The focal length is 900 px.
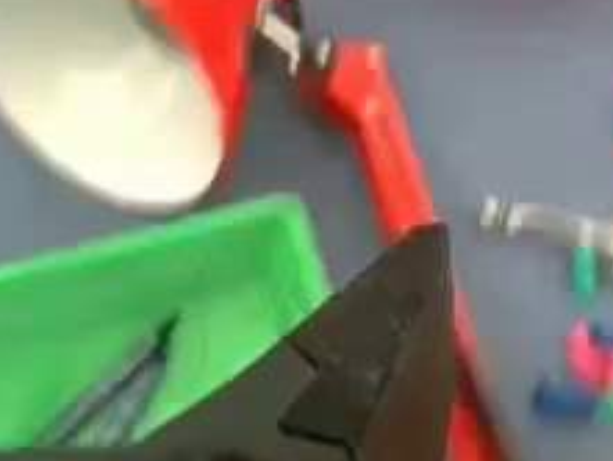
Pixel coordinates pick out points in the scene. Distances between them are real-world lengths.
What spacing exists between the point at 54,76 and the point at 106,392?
133 millimetres

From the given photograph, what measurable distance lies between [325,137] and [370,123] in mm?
34

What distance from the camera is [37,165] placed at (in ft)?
1.351

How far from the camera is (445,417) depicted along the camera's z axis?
102 mm

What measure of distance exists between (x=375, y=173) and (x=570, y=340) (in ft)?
0.364

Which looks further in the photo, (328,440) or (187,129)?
(187,129)

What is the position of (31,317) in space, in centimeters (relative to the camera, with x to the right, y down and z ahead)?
(-9.8, 3.1, 36.1)

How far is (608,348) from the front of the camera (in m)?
0.383

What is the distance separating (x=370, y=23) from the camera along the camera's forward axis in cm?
45.1

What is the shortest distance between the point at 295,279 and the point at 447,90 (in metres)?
0.142

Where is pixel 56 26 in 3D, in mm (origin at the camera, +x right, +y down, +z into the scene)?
(-101, -85, 390)

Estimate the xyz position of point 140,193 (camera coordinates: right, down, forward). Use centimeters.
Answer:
(-6.8, -1.7, 40.0)

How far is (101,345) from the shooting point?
38.1 centimetres

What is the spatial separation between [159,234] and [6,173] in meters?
0.103

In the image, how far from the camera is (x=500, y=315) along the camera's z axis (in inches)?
15.55

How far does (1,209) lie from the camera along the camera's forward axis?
1.324ft

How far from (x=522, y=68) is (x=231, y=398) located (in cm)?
40.6

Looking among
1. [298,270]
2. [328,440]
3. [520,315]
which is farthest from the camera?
[520,315]

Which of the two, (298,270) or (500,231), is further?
(500,231)

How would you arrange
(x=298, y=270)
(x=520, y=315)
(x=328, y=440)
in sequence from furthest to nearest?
(x=520, y=315) → (x=298, y=270) → (x=328, y=440)

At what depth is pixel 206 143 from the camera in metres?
0.394

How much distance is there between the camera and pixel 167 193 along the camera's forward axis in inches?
15.57

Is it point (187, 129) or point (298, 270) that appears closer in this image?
point (298, 270)
